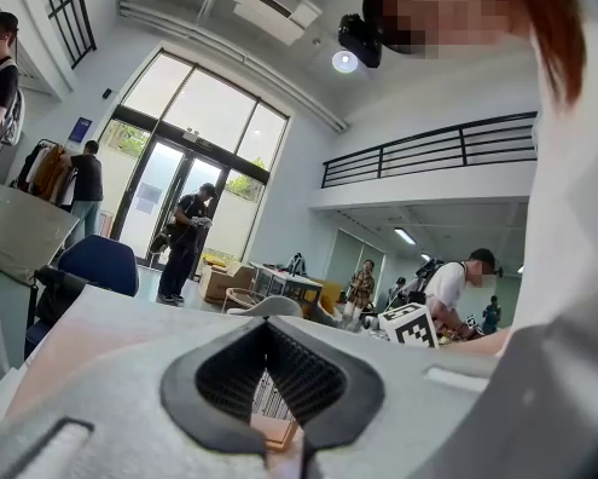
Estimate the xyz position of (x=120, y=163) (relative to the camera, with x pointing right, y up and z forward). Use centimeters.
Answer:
(-317.7, 136.1, 218.0)

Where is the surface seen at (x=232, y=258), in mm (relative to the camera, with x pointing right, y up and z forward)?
(-1424, -419, 3759)

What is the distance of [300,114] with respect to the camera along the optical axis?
13.483ft

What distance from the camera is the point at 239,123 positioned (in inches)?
139.20

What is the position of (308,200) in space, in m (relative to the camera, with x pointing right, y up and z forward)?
(0.250, 0.966, 4.469)

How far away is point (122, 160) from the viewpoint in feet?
7.204

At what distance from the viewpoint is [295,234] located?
432.3cm

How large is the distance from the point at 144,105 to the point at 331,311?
637.9 cm

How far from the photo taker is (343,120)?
176.15 inches

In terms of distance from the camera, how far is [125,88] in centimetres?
177.3

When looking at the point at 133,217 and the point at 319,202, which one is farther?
the point at 319,202

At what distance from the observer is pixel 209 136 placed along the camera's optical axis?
3.174 metres

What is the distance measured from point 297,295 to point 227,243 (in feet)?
5.969

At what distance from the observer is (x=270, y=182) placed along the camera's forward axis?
153.84 inches

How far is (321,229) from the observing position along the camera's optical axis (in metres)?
4.817

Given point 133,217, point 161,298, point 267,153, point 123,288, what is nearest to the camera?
point 123,288

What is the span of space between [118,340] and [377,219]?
512.9cm

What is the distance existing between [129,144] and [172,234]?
7.281 ft

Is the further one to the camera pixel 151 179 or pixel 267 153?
pixel 267 153

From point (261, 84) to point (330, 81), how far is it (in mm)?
1968

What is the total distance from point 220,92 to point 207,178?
2.128 m

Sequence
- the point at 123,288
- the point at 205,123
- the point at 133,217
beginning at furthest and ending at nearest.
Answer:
the point at 205,123
the point at 133,217
the point at 123,288

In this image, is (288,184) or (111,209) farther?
(288,184)
